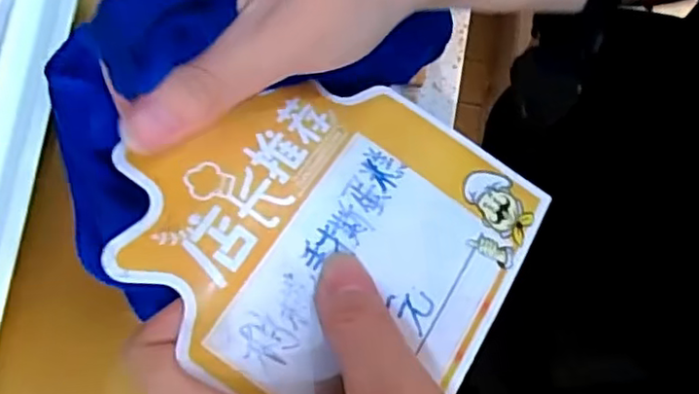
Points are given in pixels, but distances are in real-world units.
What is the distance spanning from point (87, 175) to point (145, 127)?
8.0 centimetres

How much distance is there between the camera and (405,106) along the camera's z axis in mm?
219

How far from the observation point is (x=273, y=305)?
0.581 feet

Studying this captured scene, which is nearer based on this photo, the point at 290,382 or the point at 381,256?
the point at 290,382

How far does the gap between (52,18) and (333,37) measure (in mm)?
155

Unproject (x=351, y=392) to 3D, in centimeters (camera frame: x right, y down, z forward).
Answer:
(0.0, 4.6, 15.4)

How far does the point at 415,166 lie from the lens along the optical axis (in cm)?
20.8

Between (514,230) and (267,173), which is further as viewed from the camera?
(514,230)

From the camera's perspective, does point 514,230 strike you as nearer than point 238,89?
No

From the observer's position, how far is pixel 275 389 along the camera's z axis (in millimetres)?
167

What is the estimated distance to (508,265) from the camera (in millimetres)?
205

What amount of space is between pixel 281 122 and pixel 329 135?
0.01 meters

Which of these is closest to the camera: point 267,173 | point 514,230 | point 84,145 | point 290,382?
point 290,382

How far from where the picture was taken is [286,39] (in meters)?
0.18

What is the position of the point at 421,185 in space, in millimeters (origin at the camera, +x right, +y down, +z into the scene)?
(23, -4, 206)

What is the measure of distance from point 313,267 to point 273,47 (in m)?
0.06

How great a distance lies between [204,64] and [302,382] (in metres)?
0.09

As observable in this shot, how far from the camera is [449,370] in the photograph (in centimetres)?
18.9

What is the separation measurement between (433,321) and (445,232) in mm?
28

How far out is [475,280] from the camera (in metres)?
0.20

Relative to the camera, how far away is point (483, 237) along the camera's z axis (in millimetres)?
206

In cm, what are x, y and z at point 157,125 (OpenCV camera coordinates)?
(-5.3, -2.0, 17.8)

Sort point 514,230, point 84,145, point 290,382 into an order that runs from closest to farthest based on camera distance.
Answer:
1. point 290,382
2. point 514,230
3. point 84,145
